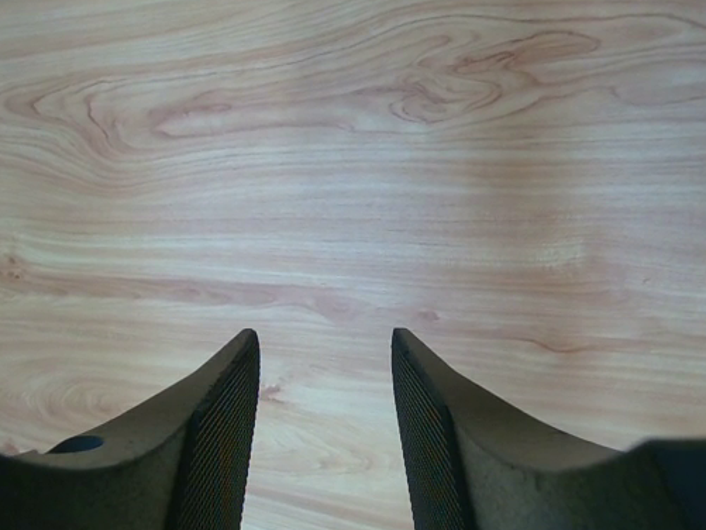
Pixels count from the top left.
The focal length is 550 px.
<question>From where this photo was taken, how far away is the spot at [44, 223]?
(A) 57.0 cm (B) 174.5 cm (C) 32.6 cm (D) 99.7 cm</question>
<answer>C</answer>
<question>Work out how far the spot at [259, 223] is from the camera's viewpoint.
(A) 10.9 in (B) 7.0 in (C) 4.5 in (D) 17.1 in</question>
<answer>A</answer>
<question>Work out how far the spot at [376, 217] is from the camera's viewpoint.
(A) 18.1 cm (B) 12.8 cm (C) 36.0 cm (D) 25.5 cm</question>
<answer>D</answer>
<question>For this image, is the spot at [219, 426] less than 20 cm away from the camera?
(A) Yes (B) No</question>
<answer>A</answer>
